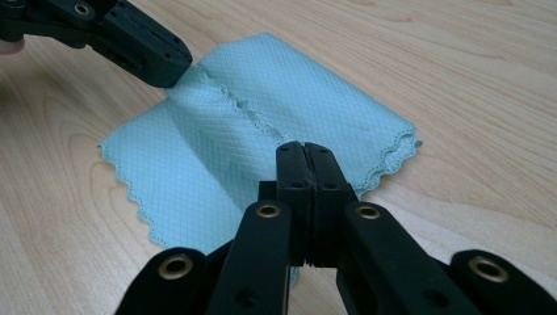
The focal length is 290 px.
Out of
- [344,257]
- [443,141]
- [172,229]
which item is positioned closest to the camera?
[344,257]

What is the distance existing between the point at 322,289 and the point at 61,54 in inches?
9.64

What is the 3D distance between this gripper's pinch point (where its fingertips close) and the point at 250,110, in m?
0.055

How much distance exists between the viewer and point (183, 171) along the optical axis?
0.482 ft

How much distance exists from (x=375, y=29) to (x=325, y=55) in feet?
0.152

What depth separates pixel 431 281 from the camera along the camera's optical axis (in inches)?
1.97

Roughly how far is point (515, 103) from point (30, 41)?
344mm

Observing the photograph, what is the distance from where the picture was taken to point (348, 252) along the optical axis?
7.2 cm

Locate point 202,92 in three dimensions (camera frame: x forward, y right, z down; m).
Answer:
(0.152, -0.040, -0.035)

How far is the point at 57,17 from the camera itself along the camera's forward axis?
115mm

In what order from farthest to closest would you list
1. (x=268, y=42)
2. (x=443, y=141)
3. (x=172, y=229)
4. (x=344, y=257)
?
(x=268, y=42) > (x=443, y=141) > (x=172, y=229) > (x=344, y=257)

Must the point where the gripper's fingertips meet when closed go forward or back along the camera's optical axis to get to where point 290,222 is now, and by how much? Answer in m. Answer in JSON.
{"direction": "back", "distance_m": 0.046}

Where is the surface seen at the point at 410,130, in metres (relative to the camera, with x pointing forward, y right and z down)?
(0.137, 0.064, -0.013)

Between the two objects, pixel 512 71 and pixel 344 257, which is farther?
pixel 512 71

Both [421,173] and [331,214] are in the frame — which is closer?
[331,214]

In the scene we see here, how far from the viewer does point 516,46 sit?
0.188 m

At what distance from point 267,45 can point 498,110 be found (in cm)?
14.0

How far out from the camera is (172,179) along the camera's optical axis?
0.149m

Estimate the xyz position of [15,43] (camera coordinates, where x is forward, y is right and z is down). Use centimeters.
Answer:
(11.3, -10.4, -4.5)

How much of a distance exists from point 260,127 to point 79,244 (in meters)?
0.104

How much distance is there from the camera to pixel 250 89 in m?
0.160

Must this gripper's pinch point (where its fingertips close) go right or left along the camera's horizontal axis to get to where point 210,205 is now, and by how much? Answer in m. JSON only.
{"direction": "left", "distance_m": 0.040}

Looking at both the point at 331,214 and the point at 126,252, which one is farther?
the point at 126,252

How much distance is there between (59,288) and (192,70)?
0.399 ft

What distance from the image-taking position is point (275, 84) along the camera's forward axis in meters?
0.159

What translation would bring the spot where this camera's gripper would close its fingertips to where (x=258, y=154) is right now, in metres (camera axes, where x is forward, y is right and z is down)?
(0.015, -0.018, -0.008)

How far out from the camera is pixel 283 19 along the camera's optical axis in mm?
219
